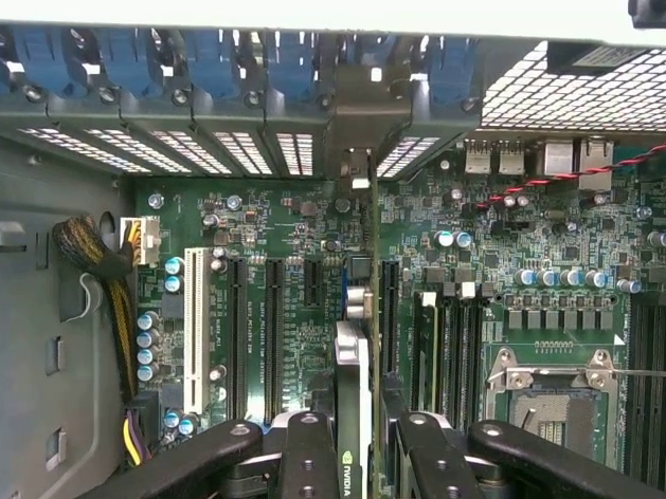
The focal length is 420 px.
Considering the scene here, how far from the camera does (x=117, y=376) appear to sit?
216 millimetres

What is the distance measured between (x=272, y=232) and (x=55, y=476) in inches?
5.65

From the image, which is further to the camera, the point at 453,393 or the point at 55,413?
the point at 453,393

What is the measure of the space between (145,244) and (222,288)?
4.6 centimetres

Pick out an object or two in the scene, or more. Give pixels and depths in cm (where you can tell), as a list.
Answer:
- gpu (352, 381)
- motherboard (293, 312): 22.7 cm

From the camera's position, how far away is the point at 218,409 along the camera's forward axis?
22.5 centimetres

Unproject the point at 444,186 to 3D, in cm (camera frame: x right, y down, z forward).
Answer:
(6.1, -3.5, 23.0)

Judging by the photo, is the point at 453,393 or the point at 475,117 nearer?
the point at 475,117

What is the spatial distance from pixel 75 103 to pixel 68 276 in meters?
0.088

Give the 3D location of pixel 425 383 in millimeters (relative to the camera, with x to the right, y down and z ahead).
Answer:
(50, 72, 223)

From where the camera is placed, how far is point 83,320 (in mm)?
185

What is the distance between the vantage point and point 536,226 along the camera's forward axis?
232 mm

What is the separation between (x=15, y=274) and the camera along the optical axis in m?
0.143

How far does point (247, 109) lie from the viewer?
4.63 inches

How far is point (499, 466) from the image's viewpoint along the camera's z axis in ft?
0.304

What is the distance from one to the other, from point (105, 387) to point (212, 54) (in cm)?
17.8

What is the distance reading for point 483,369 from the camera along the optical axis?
0.232 metres

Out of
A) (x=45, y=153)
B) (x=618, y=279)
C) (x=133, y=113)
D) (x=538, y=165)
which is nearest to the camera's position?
(x=133, y=113)
